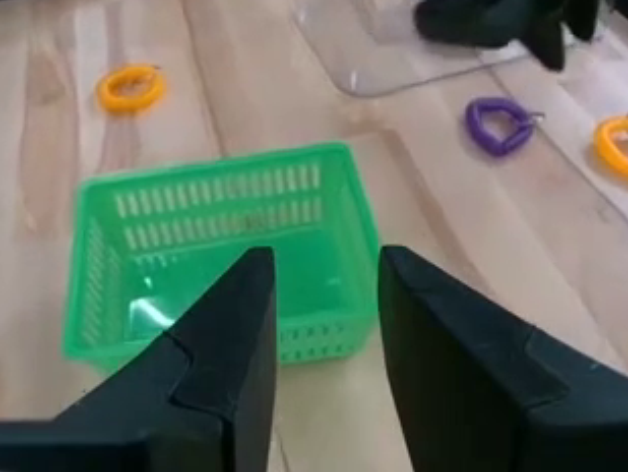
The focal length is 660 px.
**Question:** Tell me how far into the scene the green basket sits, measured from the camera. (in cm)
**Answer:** About 38.7cm.

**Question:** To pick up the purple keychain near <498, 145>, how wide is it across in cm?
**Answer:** About 4.5cm.

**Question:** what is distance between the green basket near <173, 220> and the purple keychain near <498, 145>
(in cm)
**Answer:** About 21.9cm.

